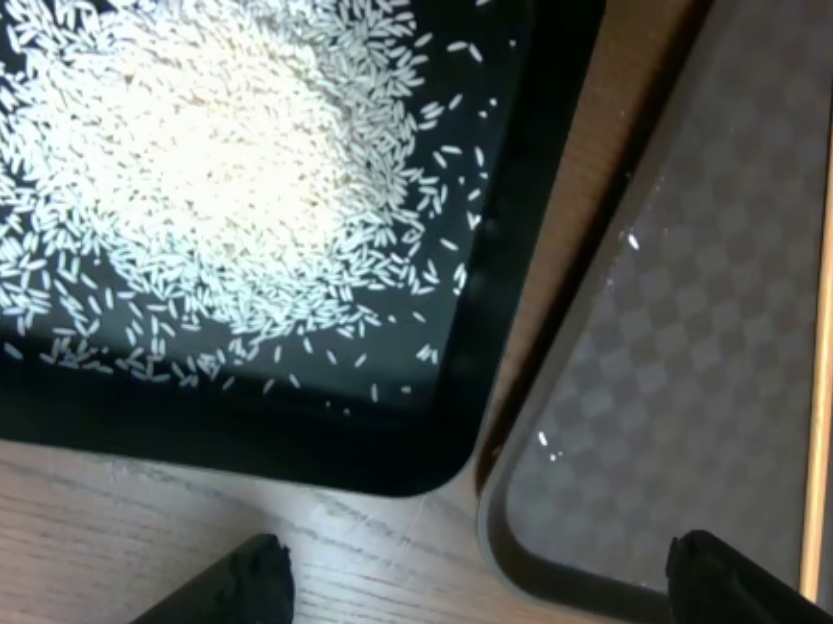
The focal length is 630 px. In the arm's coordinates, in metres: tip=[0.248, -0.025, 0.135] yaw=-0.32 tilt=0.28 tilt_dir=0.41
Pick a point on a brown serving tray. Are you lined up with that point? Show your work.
Brown serving tray: pixel (663, 384)
Where the gripper would land: (391, 335)
Offset right in the picture ≈ 0.111 m
Offset up in the picture ≈ -0.026 m
Picture right, in the arm's axes = (cos(yaw), sin(yaw)) = (cos(-0.32), sin(-0.32)) = (0.949, -0.315)
Picture up, in the arm's axes = (-sin(yaw), cos(yaw)) = (0.315, 0.949)
Move = offset right × picture right + offset up × picture up = 0.111 × (0.949, -0.315) + (-0.026) × (0.315, 0.949) = (0.097, -0.060) m
Target = tip + move = (0.248, -0.025) + (0.097, -0.060) = (0.345, -0.085) m
Length of the move = √(0.097² + (-0.060)²) = 0.114 m
Lined up (within 0.02 m)? 0.114 ≥ 0.02, so no
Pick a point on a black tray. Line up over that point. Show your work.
Black tray: pixel (240, 452)
Where the gripper would land: (391, 335)
Offset right in the picture ≈ -0.053 m
Offset up in the picture ≈ -0.031 m
Picture right, in the arm's axes = (cos(yaw), sin(yaw)) = (cos(-0.32), sin(-0.32)) = (0.949, -0.315)
Picture up, in the arm's axes = (-sin(yaw), cos(yaw)) = (0.315, 0.949)
Move = offset right × picture right + offset up × picture up = -0.053 × (0.949, -0.315) + (-0.031) × (0.315, 0.949) = (-0.060, -0.013) m
Target = tip + move = (0.248, -0.025) + (-0.060, -0.013) = (0.188, -0.038) m
Length of the move = √((-0.060)² + (-0.013)²) = 0.061 m
Lined up before moving (within 0.02 m)? 0.061 ≥ 0.02, so no
